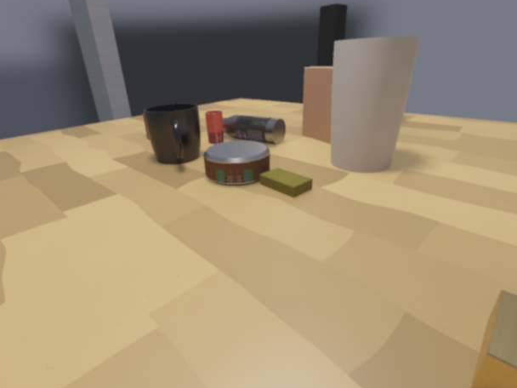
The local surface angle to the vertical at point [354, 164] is 4 degrees.
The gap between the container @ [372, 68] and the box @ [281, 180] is 8 cm.
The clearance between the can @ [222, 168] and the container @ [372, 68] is 9 cm.
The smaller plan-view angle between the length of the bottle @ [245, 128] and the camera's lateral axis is 34 degrees.
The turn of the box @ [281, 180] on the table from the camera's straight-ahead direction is 42 degrees.
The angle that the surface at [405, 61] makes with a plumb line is 2 degrees.
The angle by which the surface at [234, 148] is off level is 0 degrees.
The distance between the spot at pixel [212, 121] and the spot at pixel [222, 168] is 19 cm.
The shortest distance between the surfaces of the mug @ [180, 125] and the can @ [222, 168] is 3 cm.
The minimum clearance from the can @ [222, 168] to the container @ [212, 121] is 12 cm.
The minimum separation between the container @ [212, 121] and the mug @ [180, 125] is 4 cm.
